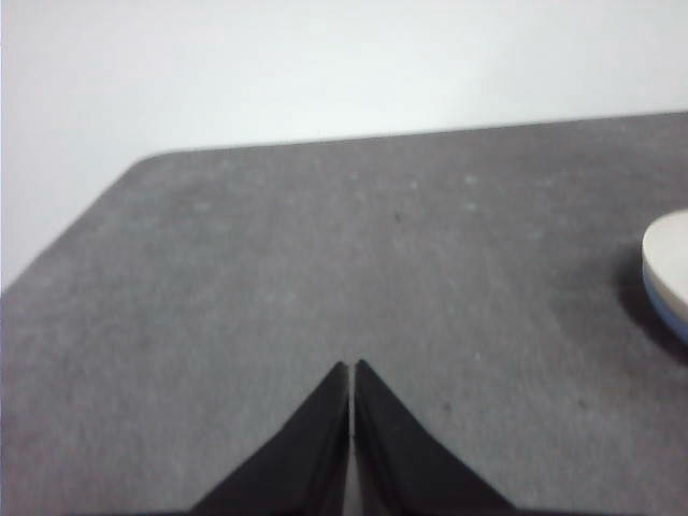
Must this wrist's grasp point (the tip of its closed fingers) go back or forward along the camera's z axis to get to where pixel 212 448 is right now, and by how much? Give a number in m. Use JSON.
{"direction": "forward", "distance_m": 0.135}

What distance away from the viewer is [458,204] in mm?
494

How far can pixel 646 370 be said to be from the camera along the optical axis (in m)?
0.285

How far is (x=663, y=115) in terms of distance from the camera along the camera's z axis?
702mm

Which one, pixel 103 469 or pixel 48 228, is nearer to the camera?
pixel 103 469

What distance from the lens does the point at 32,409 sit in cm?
29.2

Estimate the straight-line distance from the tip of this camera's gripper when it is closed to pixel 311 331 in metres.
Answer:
0.216

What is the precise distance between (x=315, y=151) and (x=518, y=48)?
11.99 inches

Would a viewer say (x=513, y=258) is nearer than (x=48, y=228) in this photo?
Yes

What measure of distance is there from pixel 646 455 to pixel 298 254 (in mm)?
287

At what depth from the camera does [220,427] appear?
0.887 feet

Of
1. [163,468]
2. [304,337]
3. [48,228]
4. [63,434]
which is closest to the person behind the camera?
[163,468]

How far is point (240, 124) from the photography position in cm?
69.5

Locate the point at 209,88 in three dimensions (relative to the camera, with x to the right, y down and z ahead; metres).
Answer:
(-0.196, -0.233, 0.670)

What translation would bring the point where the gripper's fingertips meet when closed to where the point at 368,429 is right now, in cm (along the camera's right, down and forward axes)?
(0.2, 0.3, -3.0)

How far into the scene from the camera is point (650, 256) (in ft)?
1.018

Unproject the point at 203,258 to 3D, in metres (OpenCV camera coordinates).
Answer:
(-0.132, 0.000, 0.434)

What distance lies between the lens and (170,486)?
24.1 cm

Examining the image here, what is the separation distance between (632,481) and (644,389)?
0.064m

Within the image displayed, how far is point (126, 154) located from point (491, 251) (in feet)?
1.820

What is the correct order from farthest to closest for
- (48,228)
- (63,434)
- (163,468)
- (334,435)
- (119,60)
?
(48,228) → (119,60) → (63,434) → (163,468) → (334,435)

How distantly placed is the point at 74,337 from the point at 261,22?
466mm

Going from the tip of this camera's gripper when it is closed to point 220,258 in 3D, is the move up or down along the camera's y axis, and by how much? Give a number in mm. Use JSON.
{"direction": "up", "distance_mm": 30}

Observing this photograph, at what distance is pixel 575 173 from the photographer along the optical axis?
540 mm

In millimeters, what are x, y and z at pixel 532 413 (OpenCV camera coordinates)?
(97, 83, 263)

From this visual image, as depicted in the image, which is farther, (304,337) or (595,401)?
(304,337)

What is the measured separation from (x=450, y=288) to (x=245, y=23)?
471 mm
